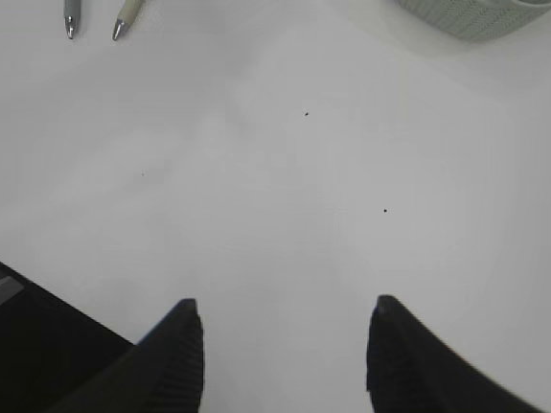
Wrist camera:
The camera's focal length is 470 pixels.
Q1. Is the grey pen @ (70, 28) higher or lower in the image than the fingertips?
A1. higher

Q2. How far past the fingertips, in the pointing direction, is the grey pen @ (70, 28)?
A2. 32 cm

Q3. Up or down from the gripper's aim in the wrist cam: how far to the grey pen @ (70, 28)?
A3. 5 cm up

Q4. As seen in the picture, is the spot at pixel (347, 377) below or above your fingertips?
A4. below

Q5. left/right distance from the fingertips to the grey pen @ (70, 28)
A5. 17 cm left

